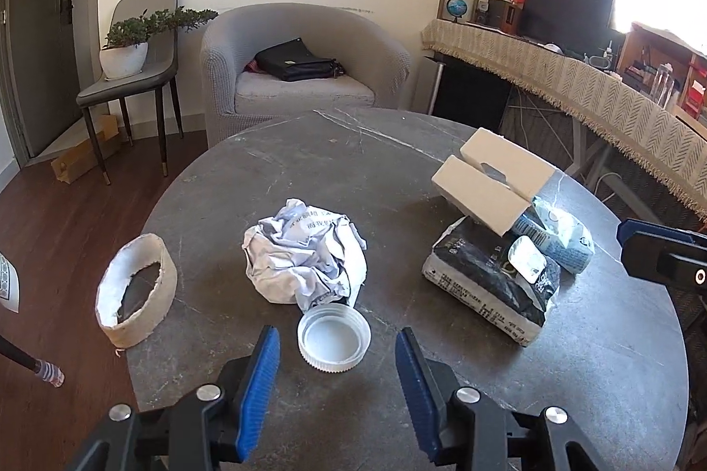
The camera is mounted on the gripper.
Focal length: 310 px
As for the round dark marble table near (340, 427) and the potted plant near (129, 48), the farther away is the potted plant.
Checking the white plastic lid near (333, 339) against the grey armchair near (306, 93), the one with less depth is the white plastic lid.
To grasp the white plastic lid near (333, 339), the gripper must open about 3 cm.
